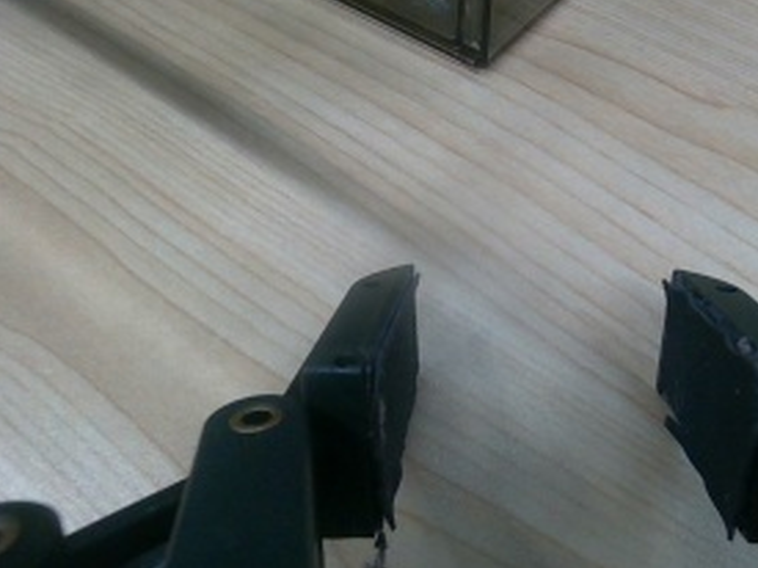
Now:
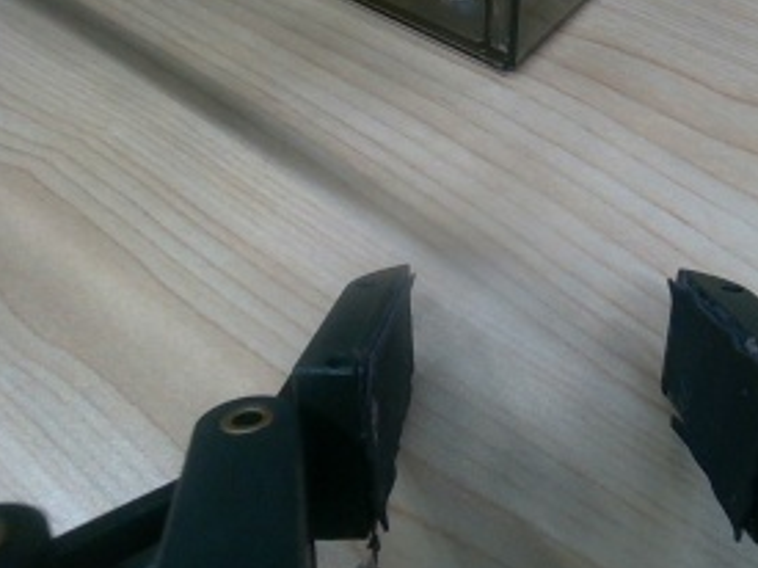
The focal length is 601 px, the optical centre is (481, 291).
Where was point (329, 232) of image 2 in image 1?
[300, 222]
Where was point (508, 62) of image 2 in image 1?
[480, 59]
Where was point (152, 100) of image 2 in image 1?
[121, 89]
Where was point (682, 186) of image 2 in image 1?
[647, 182]
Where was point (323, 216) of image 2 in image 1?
[295, 206]
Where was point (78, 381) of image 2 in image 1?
[41, 368]
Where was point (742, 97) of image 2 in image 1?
[706, 99]
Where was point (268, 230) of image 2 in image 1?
[239, 219]
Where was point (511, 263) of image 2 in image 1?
[480, 254]
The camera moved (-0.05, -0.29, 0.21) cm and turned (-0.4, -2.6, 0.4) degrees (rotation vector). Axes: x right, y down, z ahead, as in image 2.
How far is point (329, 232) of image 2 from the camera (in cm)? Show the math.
In image 1: (300, 222)
Lens distortion: small
Without the rotation = (300, 222) rotated by (0.4, 2.6, -0.4) degrees = (329, 220)
Parallax in y = 220 - 232 = -12 px
Pixels from centre = 220 - 291 = -71 px
Depth = (focal length × move down - pixels from centre × move ahead) / parallax = (601 × (-0.29) - (-71) × 0.21) / (-12) = (-174.29 - (-14.91)) / (-12) = -159.38 / (-12) = 13.3 cm
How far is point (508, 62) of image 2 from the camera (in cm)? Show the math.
In image 1: (480, 59)
Lens distortion: small
Without the rotation = (480, 59) rotated by (0.4, 2.6, -0.4) degrees = (506, 54)
Parallax in y = 54 - 62 = -8 px, too small to triangulate
Depth ≈ 14.8 cm
